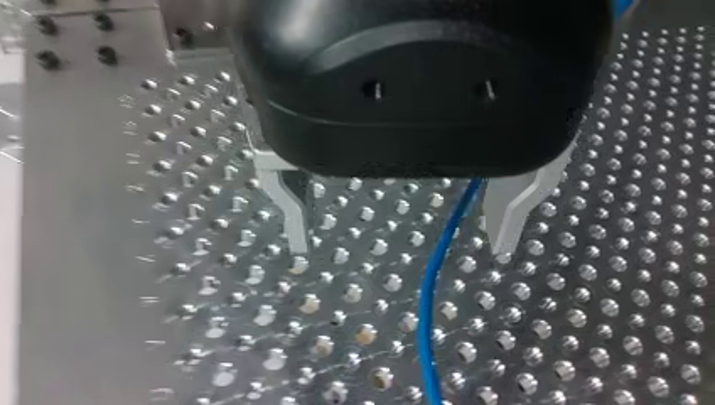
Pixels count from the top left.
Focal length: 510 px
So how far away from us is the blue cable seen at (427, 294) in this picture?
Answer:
23cm
